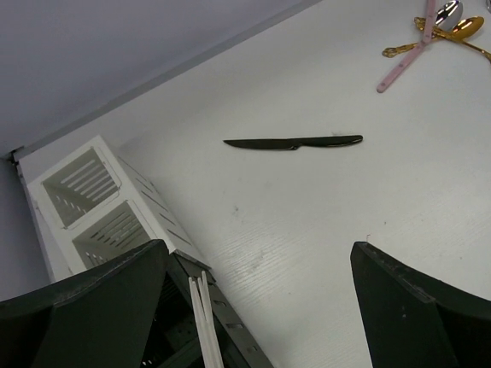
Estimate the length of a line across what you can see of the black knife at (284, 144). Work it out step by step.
Physical size: about 19.8 cm
Edge pixels: (233, 146), (361, 141)
Size in pixels = sqrt((361 - 233)^2 + (146 - 141)^2) = 128 px
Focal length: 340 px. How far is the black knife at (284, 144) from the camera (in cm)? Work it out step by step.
Distance from the camera = focal length * physical size / size in pixels = 340 * 19.8 / 128 = 52.6 cm
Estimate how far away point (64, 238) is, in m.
0.368
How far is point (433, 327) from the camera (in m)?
0.075
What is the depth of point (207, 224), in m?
0.493
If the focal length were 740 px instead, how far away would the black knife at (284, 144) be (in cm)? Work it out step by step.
Distance from the camera = focal length * physical size / size in pixels = 740 * 19.8 / 128 = 114.5 cm
